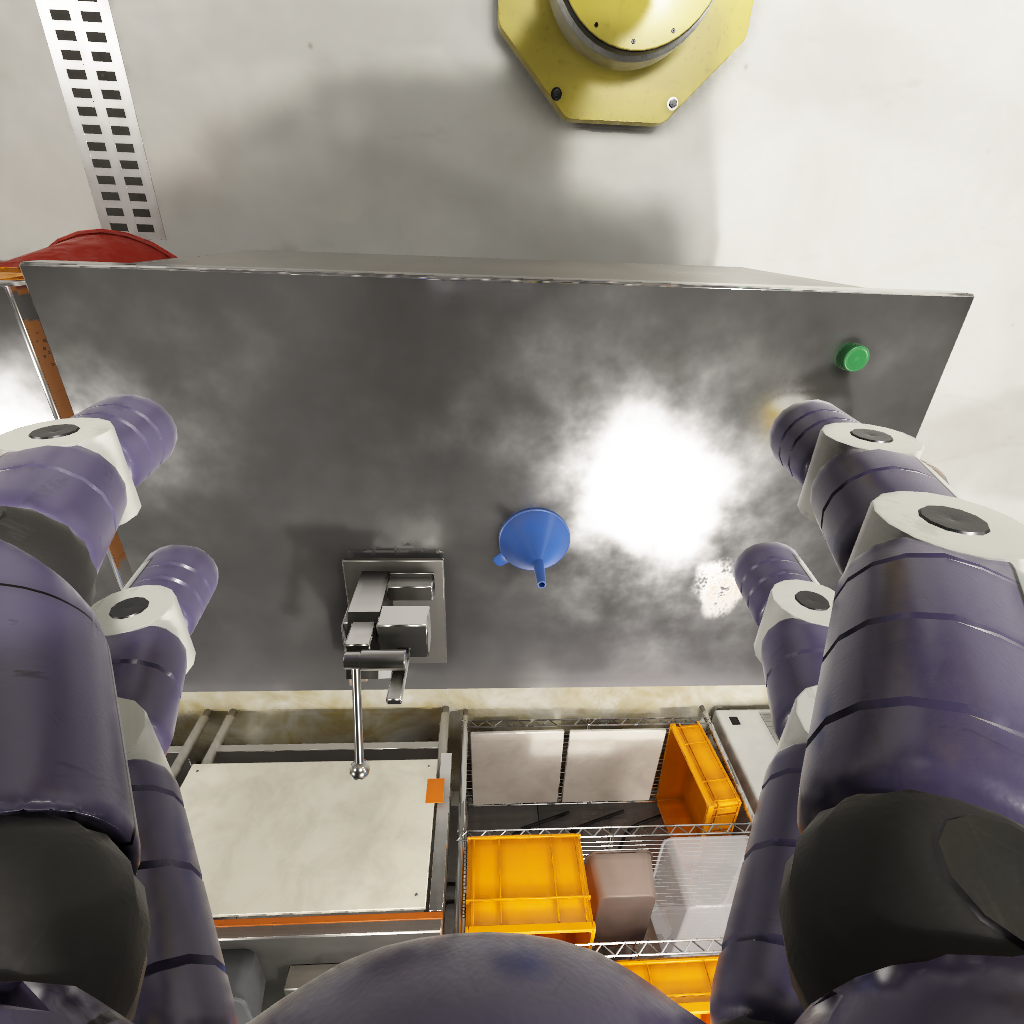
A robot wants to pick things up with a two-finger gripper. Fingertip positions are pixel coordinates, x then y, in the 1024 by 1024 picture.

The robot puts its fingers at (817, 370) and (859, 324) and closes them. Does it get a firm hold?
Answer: No

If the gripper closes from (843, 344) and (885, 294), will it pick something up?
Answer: No

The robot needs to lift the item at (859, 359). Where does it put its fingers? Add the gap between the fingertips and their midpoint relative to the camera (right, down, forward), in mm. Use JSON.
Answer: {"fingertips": [[837, 377], [862, 335]], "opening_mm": 60, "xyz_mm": [467, -215, 738]}

